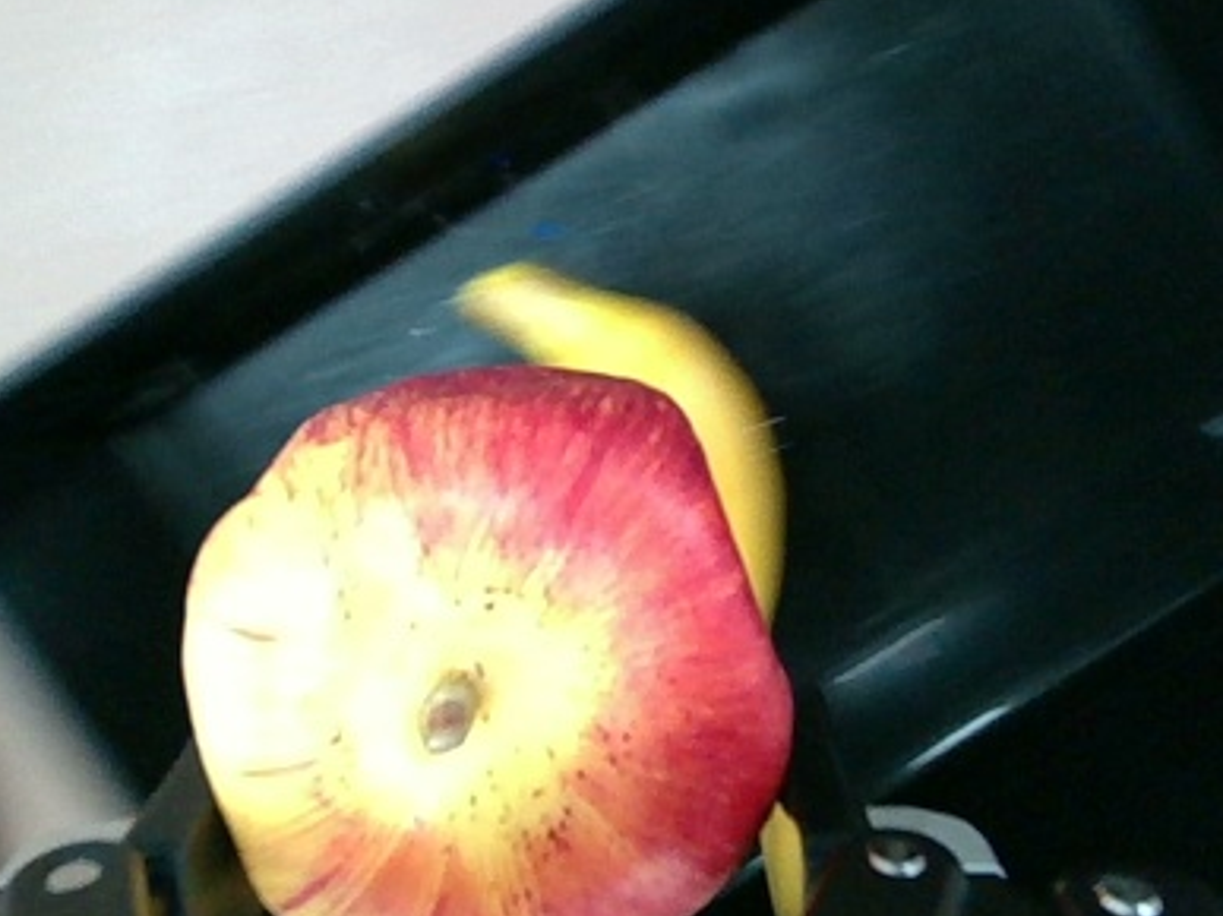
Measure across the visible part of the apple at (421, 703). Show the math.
Actual size ≈ 5.8 cm
Opposite edges: (210, 783), (746, 582)
Size in the image = √((746 - 210)² + (783 - 582)²) = 572 px
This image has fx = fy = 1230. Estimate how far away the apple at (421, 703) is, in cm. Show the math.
Distance = focal length · actual size / size in the image = 1230 · 5.8 / 572 = 12.5 cm
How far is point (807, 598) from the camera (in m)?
0.353
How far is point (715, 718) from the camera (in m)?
0.123
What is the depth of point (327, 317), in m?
0.340
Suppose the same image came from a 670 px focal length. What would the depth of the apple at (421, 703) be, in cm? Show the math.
Distance = focal length · actual size / size in the image = 670 · 5.8 / 572 = 6.8 cm
